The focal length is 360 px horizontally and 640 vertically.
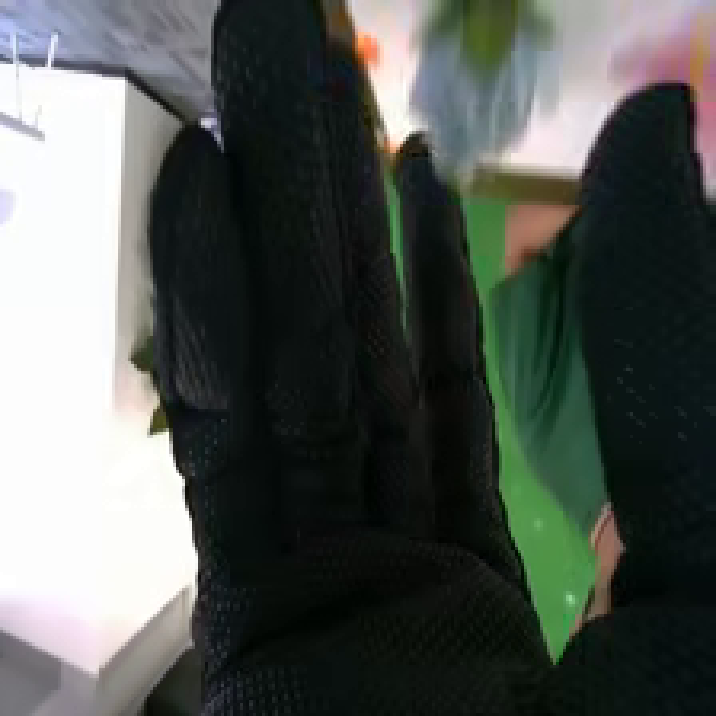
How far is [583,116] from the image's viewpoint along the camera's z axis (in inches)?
7.00

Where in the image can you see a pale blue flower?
(477, 87)

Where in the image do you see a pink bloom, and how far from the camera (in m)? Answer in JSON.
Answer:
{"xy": [660, 52], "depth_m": 0.132}
